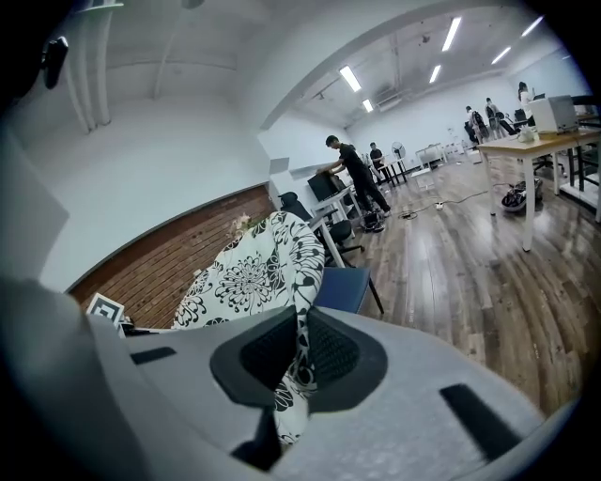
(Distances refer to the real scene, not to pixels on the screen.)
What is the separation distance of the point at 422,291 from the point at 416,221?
4.263 ft

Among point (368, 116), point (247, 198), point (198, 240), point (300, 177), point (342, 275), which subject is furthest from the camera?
point (368, 116)

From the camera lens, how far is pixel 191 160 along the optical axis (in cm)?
112.4

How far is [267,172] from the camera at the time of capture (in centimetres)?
173.1

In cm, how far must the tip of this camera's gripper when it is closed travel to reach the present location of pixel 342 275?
83.6

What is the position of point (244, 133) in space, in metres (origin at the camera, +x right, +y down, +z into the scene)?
(-0.786, -1.426, 1.615)

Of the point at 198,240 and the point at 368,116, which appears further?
the point at 368,116

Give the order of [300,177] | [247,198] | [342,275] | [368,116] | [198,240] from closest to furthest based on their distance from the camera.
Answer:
[342,275] → [198,240] → [247,198] → [300,177] → [368,116]

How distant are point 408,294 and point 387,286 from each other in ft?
0.667

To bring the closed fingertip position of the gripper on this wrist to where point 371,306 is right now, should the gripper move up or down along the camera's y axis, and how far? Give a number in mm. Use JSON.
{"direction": "down", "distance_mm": 494}

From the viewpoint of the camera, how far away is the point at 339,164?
84.12 inches

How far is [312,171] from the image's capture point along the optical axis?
267.4cm

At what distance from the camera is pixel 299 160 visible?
2.312 metres

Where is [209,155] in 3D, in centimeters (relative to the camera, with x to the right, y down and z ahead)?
(-101.3, -90.7, 127.3)

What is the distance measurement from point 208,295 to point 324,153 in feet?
11.711

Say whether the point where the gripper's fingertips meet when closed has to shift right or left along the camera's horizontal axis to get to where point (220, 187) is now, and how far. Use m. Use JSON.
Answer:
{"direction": "left", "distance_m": 0.848}

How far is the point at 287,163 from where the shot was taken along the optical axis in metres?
1.911

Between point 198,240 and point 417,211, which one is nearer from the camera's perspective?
point 198,240

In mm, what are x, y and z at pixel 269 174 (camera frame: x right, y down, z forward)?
(-433, -836, 1751)

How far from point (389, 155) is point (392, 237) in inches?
159.93

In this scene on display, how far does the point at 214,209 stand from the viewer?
1.369m

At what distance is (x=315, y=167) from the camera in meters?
2.703

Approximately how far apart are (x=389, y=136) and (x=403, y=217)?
4023 millimetres

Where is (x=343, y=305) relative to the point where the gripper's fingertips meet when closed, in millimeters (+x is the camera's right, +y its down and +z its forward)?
(214, 288, 551)

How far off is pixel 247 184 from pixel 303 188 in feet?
3.602

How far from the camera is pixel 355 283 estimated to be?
0.767 metres

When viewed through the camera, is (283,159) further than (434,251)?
Yes
